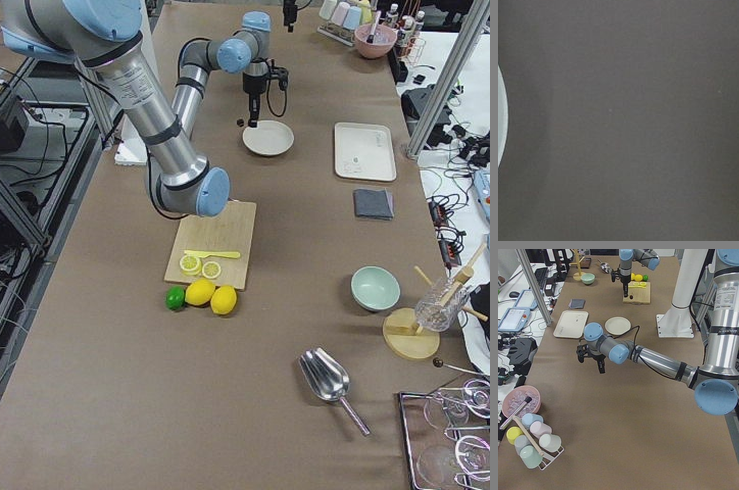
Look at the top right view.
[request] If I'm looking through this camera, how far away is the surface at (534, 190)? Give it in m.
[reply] About 0.338 m
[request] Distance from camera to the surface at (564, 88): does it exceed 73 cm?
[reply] No
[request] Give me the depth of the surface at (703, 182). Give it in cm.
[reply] About 36.6 cm
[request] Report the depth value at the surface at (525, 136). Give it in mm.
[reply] About 334 mm
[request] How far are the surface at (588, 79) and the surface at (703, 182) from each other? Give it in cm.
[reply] About 12.3 cm
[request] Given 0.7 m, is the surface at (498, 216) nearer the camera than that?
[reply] Yes
